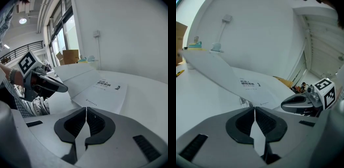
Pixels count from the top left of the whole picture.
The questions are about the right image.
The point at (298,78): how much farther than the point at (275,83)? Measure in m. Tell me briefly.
By about 2.882 m.
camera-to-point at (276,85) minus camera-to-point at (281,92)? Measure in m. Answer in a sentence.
That's about 0.091 m.
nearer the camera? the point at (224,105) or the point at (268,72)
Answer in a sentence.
The point at (224,105) is nearer the lens.
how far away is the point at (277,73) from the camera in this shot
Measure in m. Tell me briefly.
1.141 m, roughly.
